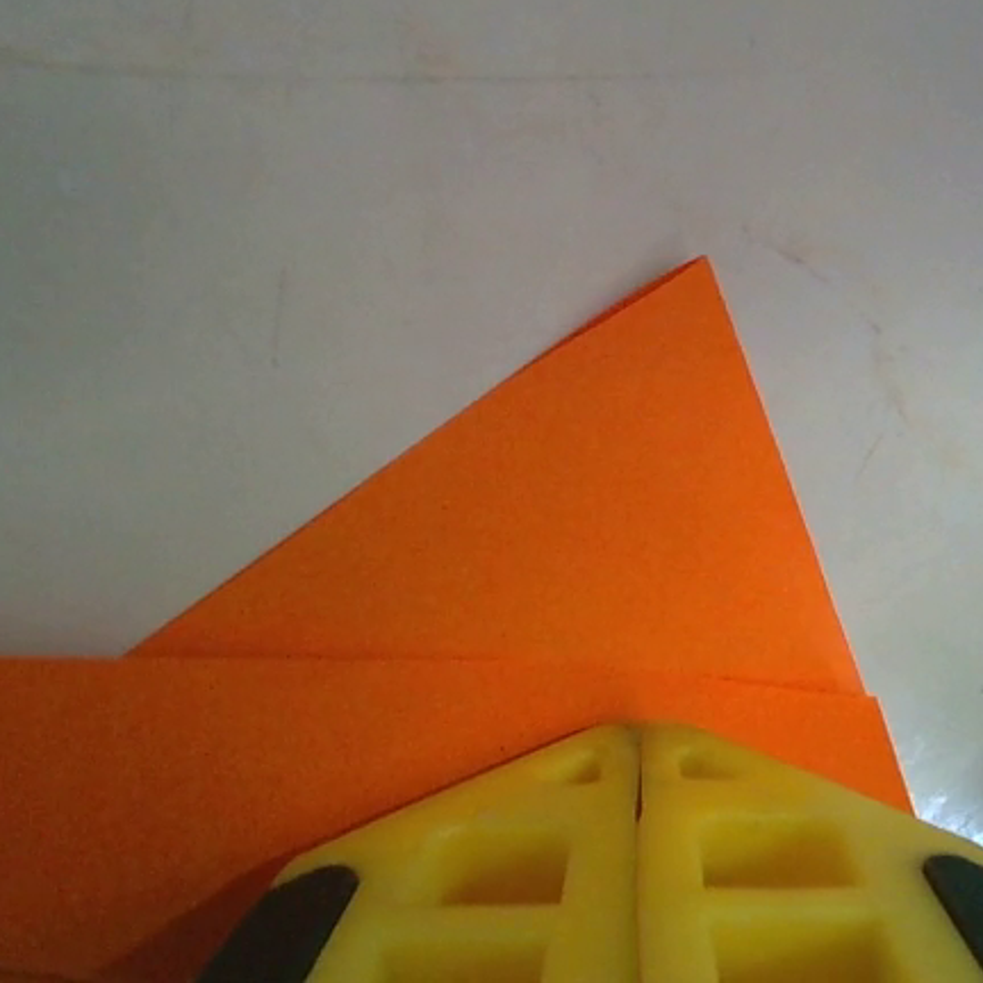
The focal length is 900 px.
**Question:** Is the paper seen at (579,529) left or right of the gripper, and by how much?
**Answer:** left 0.006 m

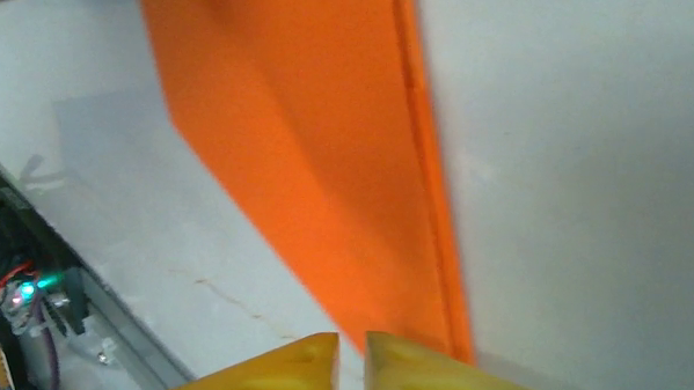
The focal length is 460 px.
**Question:** Is the paper seen at (314,123) left or right of the gripper, and by how much?
**Answer:** left 0.009 m

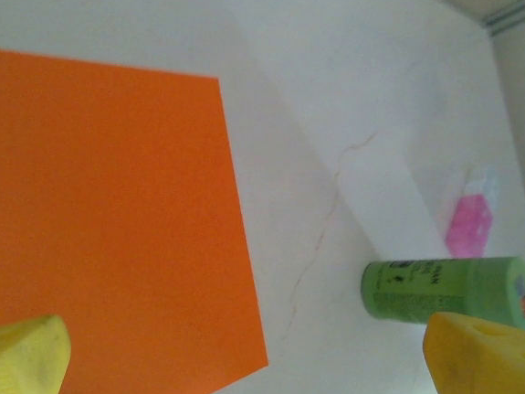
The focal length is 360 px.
**Question:** Is the sheet seen at (93,227) left or right of the gripper, and by how much?
**Answer:** left 0.078 m

